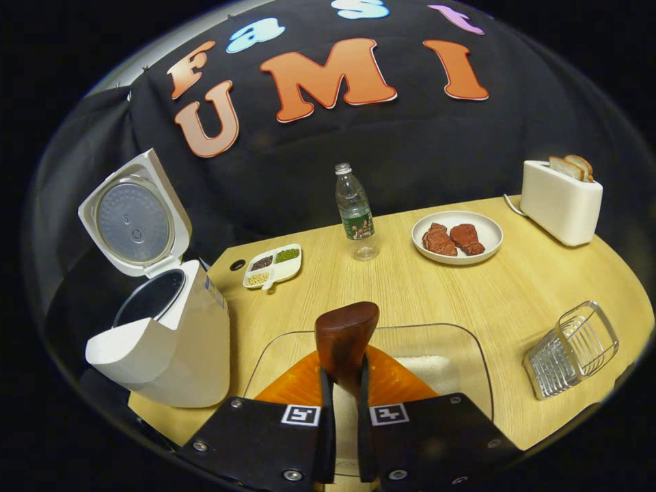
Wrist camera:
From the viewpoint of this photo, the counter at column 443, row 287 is 33.2 centimeters away.
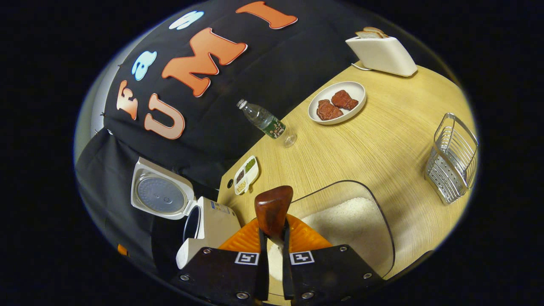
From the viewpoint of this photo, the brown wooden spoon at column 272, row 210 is 9.0 centimeters away.
